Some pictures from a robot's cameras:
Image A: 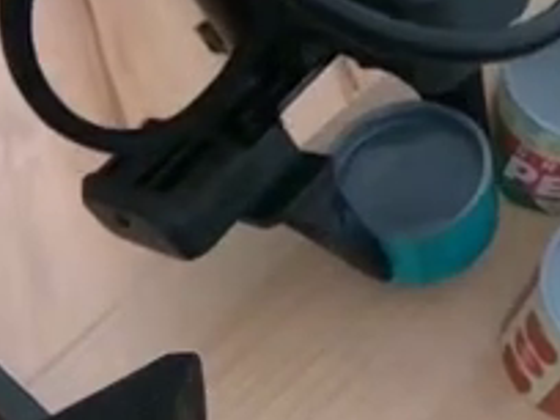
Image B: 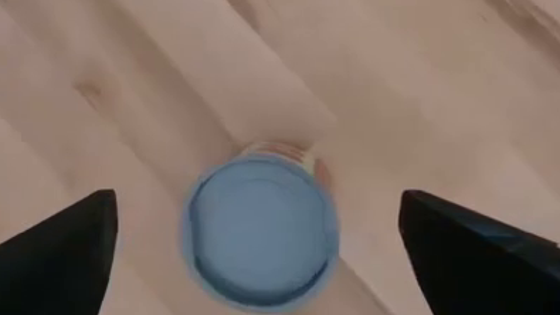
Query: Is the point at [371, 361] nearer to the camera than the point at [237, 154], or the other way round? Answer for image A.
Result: point at [237, 154]
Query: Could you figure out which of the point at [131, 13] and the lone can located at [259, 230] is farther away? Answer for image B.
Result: point at [131, 13]
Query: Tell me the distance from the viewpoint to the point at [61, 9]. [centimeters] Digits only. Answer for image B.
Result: 23.0
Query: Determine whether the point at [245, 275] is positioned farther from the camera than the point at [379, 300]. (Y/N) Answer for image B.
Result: N
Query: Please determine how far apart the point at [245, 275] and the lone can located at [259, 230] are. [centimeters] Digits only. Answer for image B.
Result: 2.0
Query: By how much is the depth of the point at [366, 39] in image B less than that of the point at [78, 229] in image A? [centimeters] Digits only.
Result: 31.1
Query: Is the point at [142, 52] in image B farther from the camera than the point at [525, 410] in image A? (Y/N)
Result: N
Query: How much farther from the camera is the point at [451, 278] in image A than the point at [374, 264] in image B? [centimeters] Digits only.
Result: 9.9
